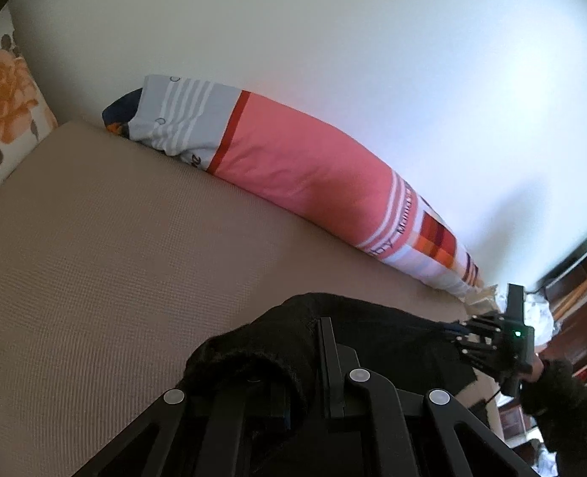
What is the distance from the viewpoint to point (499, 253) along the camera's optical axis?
0.737 meters

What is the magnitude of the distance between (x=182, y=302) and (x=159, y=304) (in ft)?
0.076

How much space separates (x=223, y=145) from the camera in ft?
1.064

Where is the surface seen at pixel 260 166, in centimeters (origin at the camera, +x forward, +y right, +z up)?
(35.4, -4.7, 10.1)

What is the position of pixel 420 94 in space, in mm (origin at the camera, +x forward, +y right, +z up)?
(361, 215, 254)

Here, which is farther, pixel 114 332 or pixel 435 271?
pixel 435 271

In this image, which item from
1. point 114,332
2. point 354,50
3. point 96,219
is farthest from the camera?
point 354,50

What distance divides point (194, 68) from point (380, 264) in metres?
0.502

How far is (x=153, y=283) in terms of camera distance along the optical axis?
0.214 metres

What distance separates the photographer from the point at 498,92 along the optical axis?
34.0 centimetres

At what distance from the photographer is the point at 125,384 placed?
14.4 centimetres

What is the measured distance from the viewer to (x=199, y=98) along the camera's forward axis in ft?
0.998

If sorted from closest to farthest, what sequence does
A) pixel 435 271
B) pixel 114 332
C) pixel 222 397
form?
1. pixel 222 397
2. pixel 114 332
3. pixel 435 271

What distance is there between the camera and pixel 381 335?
0.194 metres

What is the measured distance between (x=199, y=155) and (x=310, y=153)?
0.517 feet

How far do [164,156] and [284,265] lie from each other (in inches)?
9.05

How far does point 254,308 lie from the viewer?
27.0 cm

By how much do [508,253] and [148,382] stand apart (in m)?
1.106

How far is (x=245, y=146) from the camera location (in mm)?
333

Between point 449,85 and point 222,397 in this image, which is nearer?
point 222,397

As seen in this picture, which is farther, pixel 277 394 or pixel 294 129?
pixel 294 129

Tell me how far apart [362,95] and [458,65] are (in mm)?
201

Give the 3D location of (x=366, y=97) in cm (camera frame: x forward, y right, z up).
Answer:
(36.9, 11.5, 23.1)
